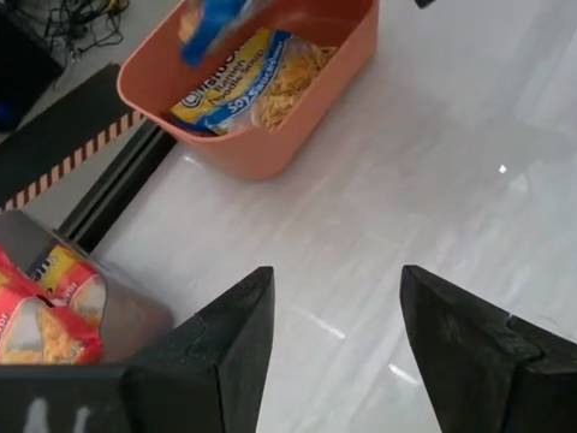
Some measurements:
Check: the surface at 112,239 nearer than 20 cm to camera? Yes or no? no
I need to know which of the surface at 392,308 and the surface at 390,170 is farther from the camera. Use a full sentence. Looking at the surface at 392,308 and the surface at 390,170, the one further back is the surface at 390,170.
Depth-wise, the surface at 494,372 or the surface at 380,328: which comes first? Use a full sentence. Of the surface at 494,372 and the surface at 380,328, nearest the camera position is the surface at 494,372.
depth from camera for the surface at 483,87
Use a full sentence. The distance between the lens and the surface at 483,87 is 28.9 cm.
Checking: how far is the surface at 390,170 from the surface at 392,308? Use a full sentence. Taking depth into account, the surface at 390,170 and the surface at 392,308 are 10.2 cm apart.
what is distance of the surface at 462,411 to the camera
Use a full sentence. Measured from the camera, the surface at 462,411 is 7.3 cm away.
